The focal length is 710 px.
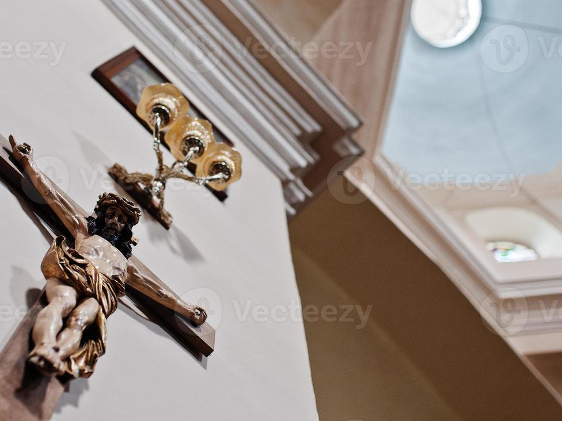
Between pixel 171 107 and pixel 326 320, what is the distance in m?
3.40

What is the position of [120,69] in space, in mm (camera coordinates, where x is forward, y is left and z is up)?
(3748, 861, 754)

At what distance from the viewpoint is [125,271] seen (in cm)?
219

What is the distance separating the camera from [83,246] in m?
2.13

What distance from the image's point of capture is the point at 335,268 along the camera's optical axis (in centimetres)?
652

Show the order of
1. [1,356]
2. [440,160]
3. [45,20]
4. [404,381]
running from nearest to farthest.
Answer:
[1,356]
[45,20]
[404,381]
[440,160]

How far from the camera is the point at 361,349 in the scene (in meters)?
6.32

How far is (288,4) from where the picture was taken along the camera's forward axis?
709 cm

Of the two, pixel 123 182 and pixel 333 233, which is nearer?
pixel 123 182

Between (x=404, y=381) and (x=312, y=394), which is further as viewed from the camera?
(x=404, y=381)

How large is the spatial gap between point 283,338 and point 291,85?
2577mm

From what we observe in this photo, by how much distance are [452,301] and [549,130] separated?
4901 mm

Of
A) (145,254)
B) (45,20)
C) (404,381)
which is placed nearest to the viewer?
(145,254)

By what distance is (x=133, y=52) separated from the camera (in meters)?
4.00

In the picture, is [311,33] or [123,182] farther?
[311,33]

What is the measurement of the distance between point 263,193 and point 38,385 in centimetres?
275

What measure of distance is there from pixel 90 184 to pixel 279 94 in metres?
2.64

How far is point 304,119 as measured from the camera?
533 centimetres

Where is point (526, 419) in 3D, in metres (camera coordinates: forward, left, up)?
(6.49, -2.18, -1.86)

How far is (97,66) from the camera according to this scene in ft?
11.9

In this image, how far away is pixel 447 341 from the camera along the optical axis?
21.5ft

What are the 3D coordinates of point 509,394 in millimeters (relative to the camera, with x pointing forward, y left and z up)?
(6530, -2046, -1648)

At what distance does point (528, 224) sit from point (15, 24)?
24.8 ft
